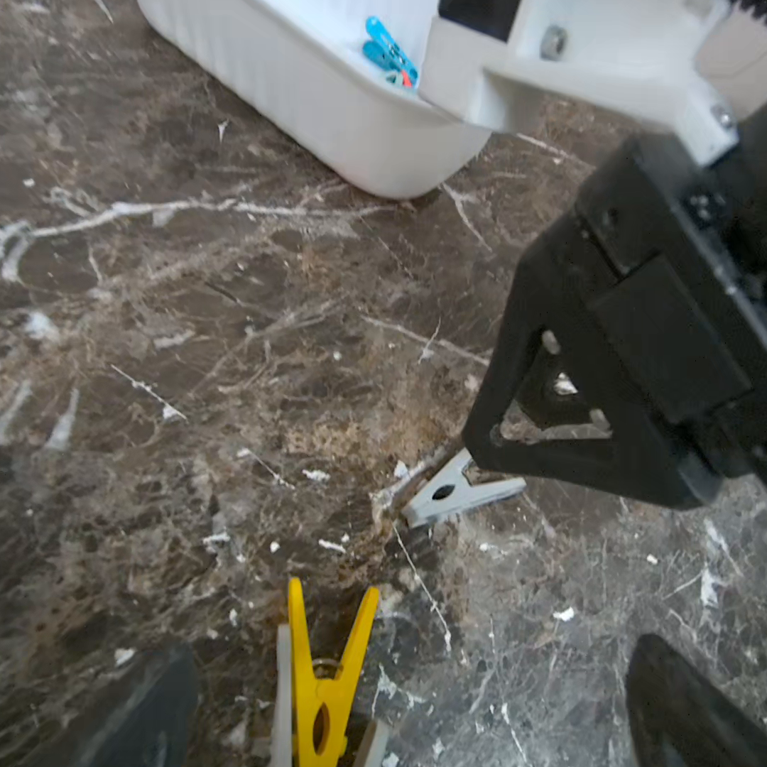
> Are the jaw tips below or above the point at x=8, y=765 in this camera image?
above
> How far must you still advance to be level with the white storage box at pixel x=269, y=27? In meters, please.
0.229
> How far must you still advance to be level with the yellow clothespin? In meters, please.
0.028
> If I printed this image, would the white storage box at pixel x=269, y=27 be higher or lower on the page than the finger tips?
higher
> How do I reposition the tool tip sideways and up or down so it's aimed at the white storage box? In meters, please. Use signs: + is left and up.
[0.069, 0.133]
